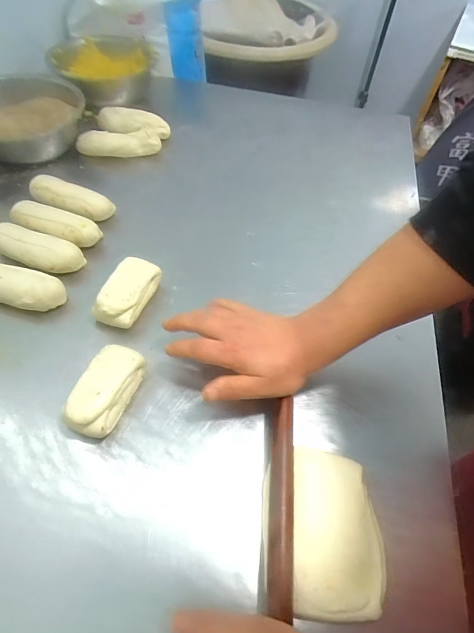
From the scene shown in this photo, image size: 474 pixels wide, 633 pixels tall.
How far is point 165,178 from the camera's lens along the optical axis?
0.685 metres

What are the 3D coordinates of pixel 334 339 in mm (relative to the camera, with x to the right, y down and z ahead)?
(94, 22, 372)

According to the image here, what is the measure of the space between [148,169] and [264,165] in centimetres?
21.9

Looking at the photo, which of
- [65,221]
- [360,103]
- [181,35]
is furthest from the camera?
[360,103]

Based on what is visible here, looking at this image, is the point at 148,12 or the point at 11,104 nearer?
the point at 11,104

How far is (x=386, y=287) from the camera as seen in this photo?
33.9 centimetres

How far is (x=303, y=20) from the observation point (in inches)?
55.23

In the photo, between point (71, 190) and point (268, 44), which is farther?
point (268, 44)

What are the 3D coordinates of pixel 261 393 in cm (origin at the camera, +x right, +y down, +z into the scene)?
(2.4, 7.6, 38.2)

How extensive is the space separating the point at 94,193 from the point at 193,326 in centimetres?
29.5

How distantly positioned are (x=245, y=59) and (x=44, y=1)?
23.35 inches

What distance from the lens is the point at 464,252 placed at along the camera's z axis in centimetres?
31.3

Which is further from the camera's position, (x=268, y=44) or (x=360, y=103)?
(x=360, y=103)

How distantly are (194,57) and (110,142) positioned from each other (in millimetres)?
459

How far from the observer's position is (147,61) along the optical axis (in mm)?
794

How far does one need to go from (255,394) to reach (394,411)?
248mm

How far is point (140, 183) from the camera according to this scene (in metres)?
0.668

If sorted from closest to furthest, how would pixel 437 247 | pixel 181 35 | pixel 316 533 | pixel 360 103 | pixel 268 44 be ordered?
pixel 437 247, pixel 316 533, pixel 181 35, pixel 268 44, pixel 360 103

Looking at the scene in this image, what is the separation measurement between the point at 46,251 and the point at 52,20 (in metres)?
0.672

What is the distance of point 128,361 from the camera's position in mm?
415

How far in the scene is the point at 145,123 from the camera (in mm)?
696

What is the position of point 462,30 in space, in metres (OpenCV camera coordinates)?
(0.698, -0.887, 1.211)

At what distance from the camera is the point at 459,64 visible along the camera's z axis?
1.171 metres
